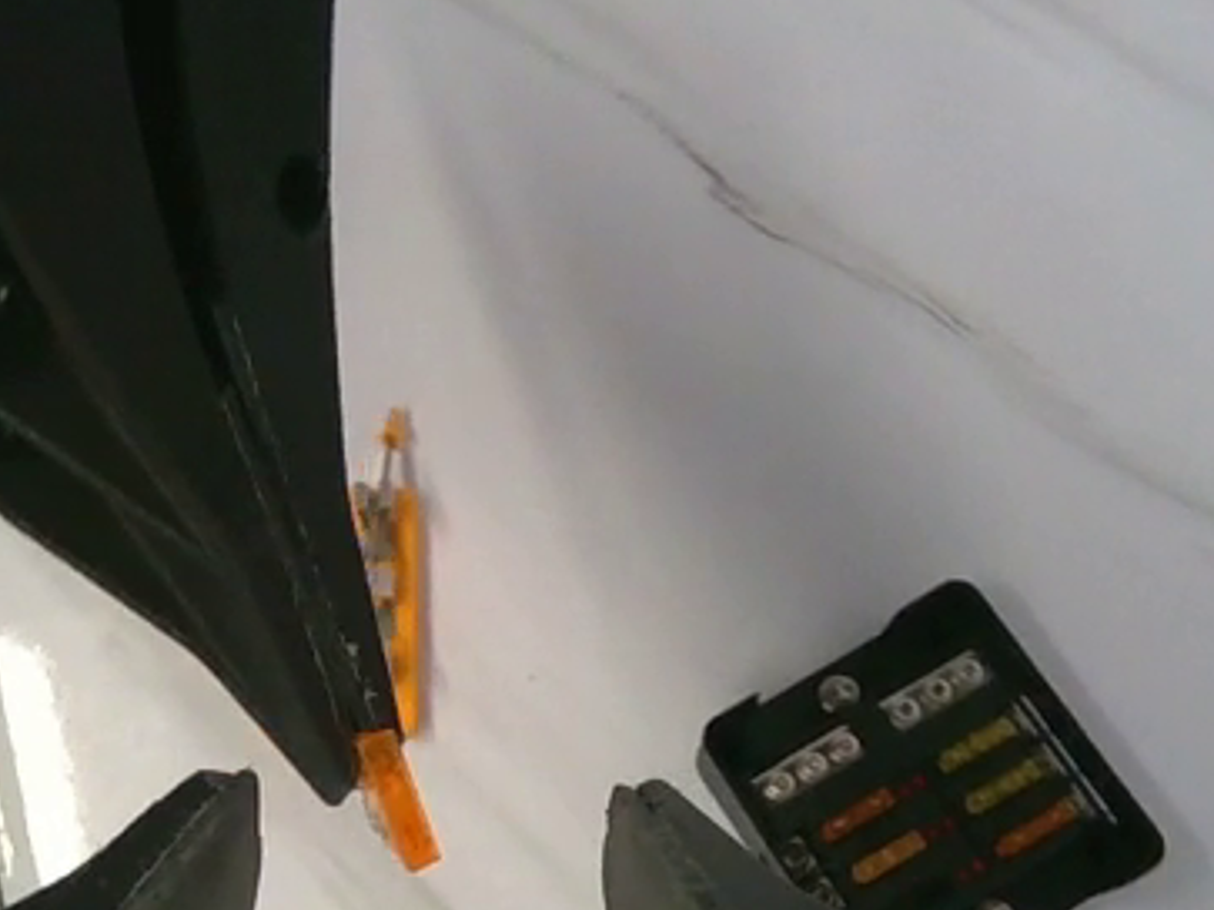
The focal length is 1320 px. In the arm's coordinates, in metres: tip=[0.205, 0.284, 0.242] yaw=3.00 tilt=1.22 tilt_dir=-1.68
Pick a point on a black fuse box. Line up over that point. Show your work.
Black fuse box: pixel (924, 787)
Spot straight below the gripper: (435, 855)
Gap right in the picture ≈ 0.110 m
Gap up in the picture ≈ 0.046 m
Picture right, in the arm's axes = (cos(yaw), sin(yaw)) = (cos(3.00), sin(3.00)) = (-0.990, 0.141)
Picture up, in the arm's axes = (-sin(yaw), cos(yaw)) = (-0.141, -0.990)
Move = gap right · picture right + gap up · picture up = 0.110 · (-0.990, 0.141) + 0.046 · (-0.141, -0.990) = (-0.115, -0.030) m
New position = tip + move = (0.205, 0.284) + (-0.115, -0.030) = (0.090, 0.254) m
Length of the move = √((-0.115)² + (-0.030)²) = 0.119 m
Lined up before moving (within 0.02 m)? 0.119 ≥ 0.02, so no
